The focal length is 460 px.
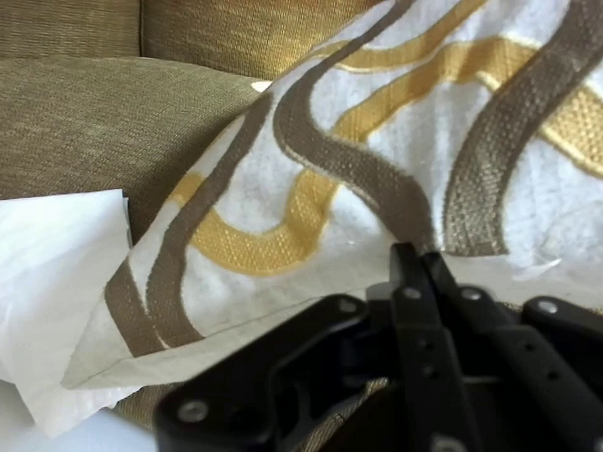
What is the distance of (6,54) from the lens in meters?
0.681

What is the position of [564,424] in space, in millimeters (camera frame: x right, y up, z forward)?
(42, -32, 71)

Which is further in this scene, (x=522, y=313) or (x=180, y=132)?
(x=180, y=132)

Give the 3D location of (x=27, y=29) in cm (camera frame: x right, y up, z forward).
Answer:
(-39.3, 28.3, 68.9)

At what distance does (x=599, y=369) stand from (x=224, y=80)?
2.200 feet

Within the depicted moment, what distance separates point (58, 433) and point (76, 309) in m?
0.130

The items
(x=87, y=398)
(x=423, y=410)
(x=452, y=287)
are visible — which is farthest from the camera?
(x=87, y=398)

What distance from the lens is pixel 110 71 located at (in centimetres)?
67.0

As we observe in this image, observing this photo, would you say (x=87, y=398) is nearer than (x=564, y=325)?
No

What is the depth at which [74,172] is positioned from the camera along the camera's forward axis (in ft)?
1.748

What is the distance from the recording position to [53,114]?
0.589 meters

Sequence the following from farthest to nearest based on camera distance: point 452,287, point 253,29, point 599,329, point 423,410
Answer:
point 253,29
point 452,287
point 599,329
point 423,410

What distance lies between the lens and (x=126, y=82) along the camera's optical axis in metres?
0.653

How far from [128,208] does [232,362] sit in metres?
0.434

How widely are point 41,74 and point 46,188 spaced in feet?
0.679

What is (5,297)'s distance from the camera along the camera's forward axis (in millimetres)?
480

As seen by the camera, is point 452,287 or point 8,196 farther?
point 8,196

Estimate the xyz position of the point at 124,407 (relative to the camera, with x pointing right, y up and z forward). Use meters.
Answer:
(-0.191, -0.196, 0.511)

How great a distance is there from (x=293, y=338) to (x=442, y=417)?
0.138 feet

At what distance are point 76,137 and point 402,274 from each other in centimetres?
53.3

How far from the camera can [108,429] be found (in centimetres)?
51.8

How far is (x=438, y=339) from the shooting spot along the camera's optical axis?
0.320 ft

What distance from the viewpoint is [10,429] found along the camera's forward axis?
1.762 ft
